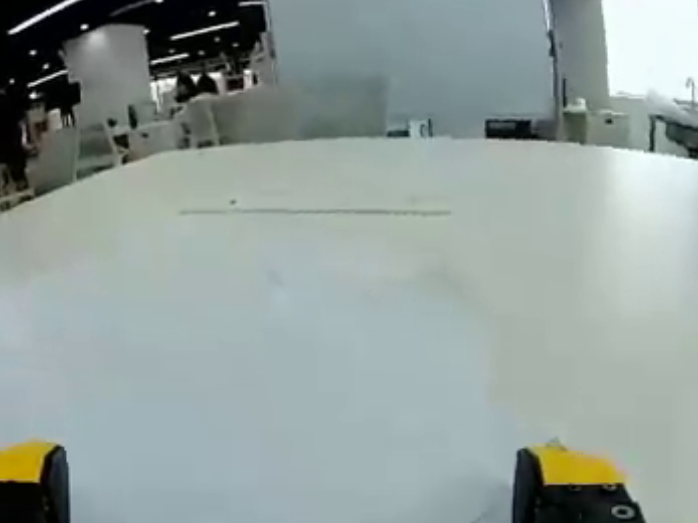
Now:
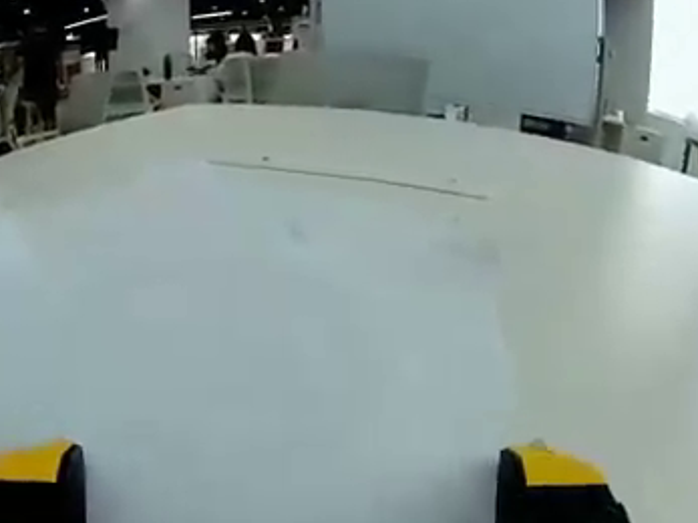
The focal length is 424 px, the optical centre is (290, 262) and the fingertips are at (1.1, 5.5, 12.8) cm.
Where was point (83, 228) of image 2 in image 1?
[58, 292]
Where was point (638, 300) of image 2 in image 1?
[622, 287]
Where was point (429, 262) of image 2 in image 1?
[407, 287]
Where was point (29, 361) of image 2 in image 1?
[23, 423]
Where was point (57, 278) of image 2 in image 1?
[39, 344]
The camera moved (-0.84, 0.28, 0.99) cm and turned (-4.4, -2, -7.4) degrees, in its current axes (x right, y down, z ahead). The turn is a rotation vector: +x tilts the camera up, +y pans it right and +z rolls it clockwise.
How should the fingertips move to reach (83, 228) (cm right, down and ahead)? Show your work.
In image 1: (58, 292)
Lens distortion: too large to triangulate
Estimated depth ≈ 29.5 cm
Right of the camera ≈ -15.8 cm
Down from the camera ≈ -2.6 cm
Offset = (right, down, depth) - fingertips = (-15.8, -2.6, 29.5) - (1.1, 5.5, 12.8) = (-16.9, -8.1, 16.7) cm
Would closing now pinch that exact spot? no
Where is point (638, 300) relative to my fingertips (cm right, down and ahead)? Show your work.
In image 1: (622, 287)
Lens distortion: too large to triangulate
Estimated depth ≈ 20.2 cm
Right of the camera ≈ 22.3 cm
Down from the camera ≈ 2.5 cm
Offset = (right, down, depth) - fingertips = (22.3, 2.5, 20.2) - (1.1, 5.5, 12.8) = (21.2, -3.0, 7.4) cm
Would closing now pinch that exact spot? no
